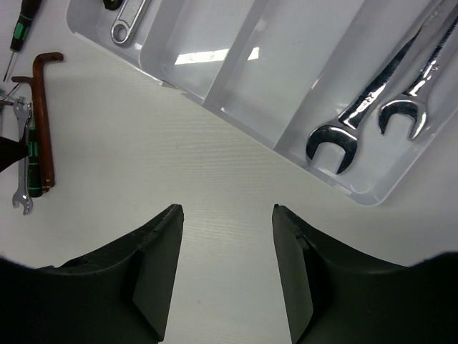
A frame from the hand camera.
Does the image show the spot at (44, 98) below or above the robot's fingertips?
Above.
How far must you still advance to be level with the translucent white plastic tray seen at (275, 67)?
171 millimetres.
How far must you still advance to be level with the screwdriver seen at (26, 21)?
283 millimetres.
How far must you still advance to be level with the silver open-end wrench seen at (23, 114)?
227 millimetres.
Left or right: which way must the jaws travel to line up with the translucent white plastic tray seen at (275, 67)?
Right.
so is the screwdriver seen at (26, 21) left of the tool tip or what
Yes.
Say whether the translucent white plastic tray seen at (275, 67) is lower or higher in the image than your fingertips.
Higher.
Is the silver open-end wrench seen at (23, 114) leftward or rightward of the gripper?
Left.
